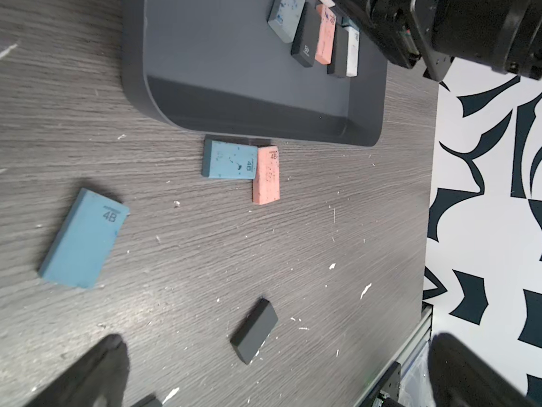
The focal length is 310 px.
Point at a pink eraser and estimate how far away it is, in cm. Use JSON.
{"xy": [265, 187], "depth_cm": 26.1}
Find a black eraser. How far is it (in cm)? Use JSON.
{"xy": [259, 324], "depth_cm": 27.1}
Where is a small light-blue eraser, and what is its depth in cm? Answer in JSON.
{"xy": [87, 236], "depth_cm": 16.1}
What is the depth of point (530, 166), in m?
0.597
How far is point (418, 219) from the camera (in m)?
0.618
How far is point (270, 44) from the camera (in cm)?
26.1
